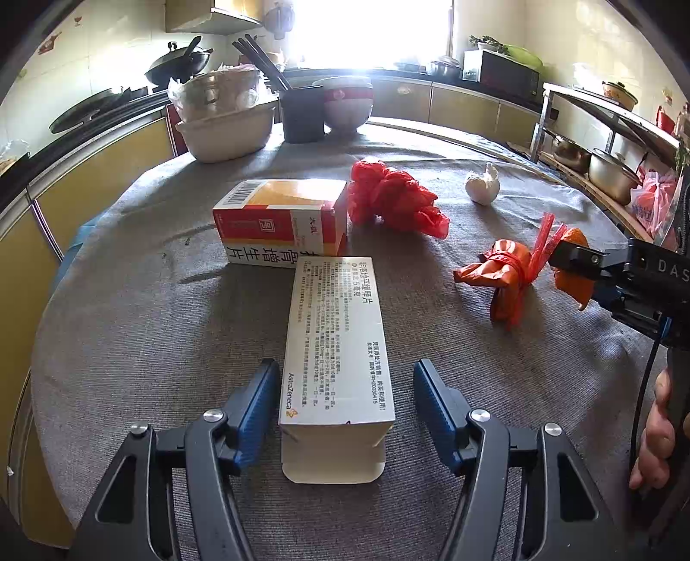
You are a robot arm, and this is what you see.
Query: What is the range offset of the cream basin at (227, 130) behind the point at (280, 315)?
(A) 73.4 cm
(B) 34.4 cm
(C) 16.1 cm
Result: (C) 16.1 cm
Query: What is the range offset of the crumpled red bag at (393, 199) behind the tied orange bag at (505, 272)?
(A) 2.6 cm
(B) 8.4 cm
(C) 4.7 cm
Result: (C) 4.7 cm
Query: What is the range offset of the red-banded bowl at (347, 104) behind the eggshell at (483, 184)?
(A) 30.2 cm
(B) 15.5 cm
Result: (B) 15.5 cm
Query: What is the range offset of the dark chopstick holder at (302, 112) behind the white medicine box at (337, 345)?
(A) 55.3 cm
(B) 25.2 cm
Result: (B) 25.2 cm
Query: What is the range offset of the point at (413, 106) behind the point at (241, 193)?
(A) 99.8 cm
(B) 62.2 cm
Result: (A) 99.8 cm
